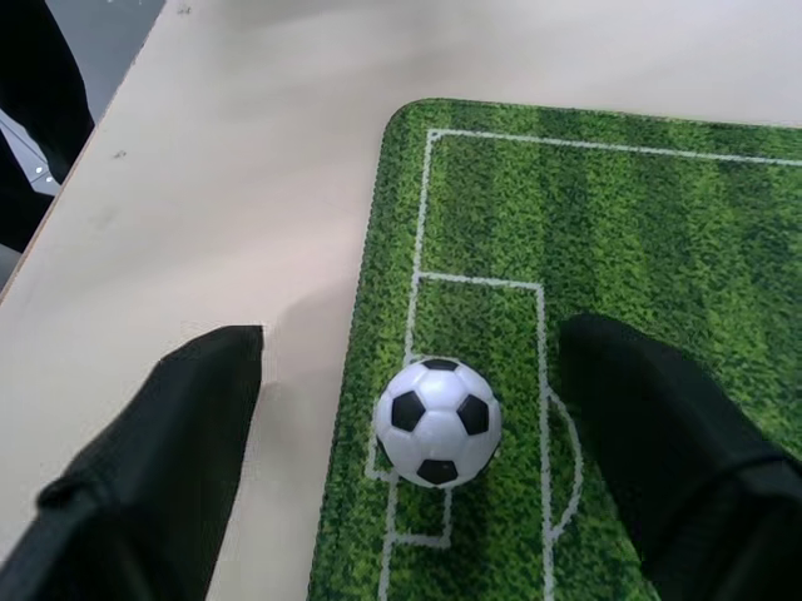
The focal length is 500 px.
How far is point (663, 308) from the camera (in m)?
0.114
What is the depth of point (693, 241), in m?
0.122
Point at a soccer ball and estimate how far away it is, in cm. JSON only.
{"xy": [439, 412], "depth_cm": 8.3}
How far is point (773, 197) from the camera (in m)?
0.128
